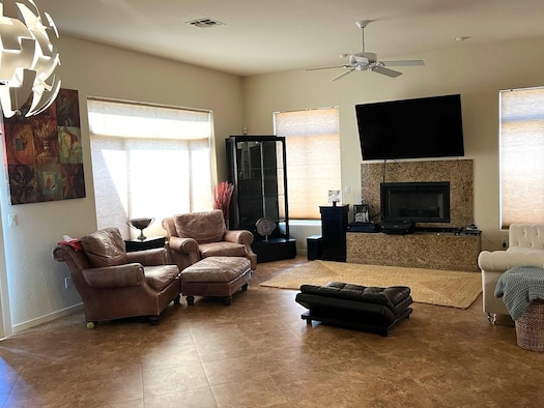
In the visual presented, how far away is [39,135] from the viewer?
515 cm

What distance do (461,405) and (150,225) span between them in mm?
4771

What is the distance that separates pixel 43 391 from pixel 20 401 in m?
0.16

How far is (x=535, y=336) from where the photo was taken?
373 cm

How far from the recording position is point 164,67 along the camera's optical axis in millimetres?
6840

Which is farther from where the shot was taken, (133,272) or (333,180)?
(333,180)

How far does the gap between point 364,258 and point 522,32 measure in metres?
3.77

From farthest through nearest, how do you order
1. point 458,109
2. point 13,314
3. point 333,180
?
point 333,180, point 458,109, point 13,314

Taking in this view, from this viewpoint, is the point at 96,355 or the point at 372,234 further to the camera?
the point at 372,234

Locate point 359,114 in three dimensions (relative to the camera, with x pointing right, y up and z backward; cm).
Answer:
(133, 136, -716)

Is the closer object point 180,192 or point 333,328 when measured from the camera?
point 333,328

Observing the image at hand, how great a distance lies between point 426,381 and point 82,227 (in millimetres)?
4200

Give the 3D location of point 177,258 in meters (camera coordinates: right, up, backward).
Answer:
(-1.27, -0.74, -6.42)

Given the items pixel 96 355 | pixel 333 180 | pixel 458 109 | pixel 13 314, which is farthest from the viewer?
pixel 333 180

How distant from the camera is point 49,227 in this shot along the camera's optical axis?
208 inches

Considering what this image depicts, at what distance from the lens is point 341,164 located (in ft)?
25.8

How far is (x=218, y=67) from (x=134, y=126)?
1.93m

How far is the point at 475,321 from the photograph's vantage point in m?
4.53

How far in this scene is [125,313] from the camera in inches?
191

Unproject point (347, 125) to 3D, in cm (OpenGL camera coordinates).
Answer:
(125, 128, -774)

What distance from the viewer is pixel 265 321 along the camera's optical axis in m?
4.82

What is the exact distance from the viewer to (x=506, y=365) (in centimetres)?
355

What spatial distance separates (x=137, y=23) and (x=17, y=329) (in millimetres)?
3414
